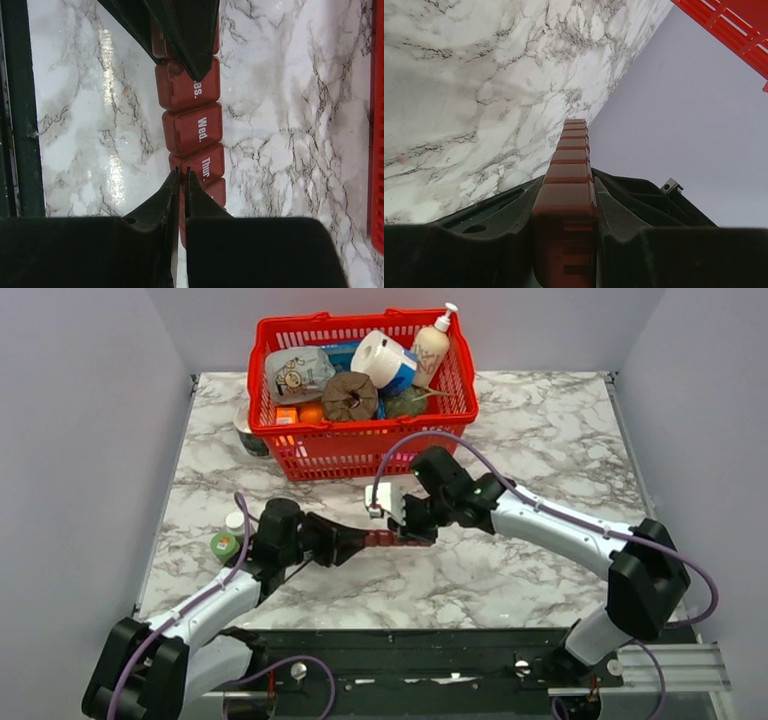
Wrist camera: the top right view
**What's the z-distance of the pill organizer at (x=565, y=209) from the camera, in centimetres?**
I'd say 9 centimetres.

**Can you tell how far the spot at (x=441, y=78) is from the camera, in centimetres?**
Roughly 16 centimetres from the viewpoint.

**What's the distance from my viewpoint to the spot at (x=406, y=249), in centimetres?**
It's 3 centimetres away.

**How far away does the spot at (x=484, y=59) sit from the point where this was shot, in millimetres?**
Somewhere near 180 millimetres.

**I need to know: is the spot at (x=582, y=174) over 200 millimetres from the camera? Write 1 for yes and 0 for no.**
0

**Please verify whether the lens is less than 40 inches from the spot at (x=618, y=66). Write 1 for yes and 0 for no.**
1

